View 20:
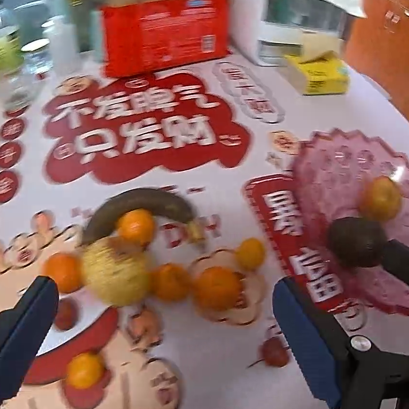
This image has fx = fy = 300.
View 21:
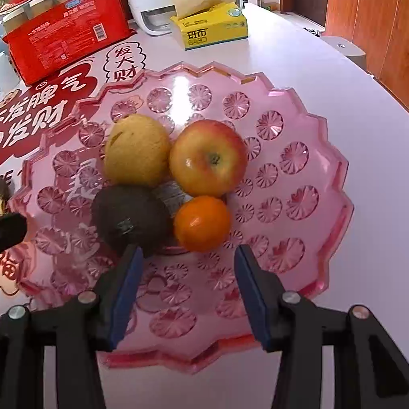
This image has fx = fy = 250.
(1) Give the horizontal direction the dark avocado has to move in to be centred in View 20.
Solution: left
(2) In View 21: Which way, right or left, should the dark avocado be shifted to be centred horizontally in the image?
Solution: right
